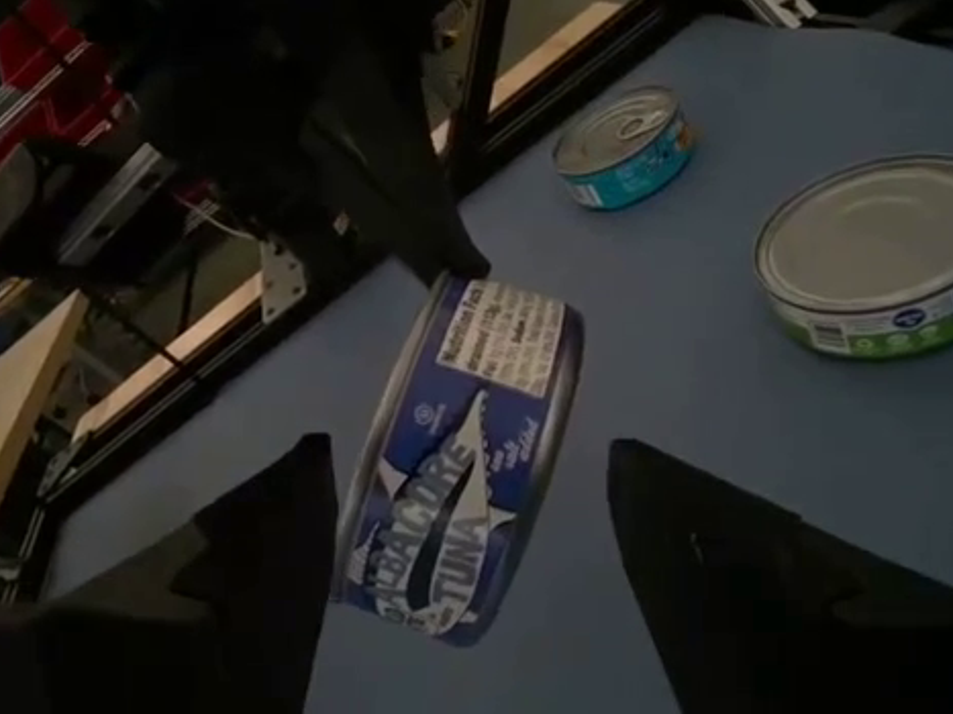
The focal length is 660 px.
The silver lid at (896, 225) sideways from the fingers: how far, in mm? 167mm to the right.
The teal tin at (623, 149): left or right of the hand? Right.
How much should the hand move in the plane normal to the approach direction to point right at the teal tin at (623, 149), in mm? 106mm to the right and 34mm up.
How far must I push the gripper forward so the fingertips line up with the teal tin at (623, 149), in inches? 12.8in.
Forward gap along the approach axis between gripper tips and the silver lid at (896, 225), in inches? 6.1in.
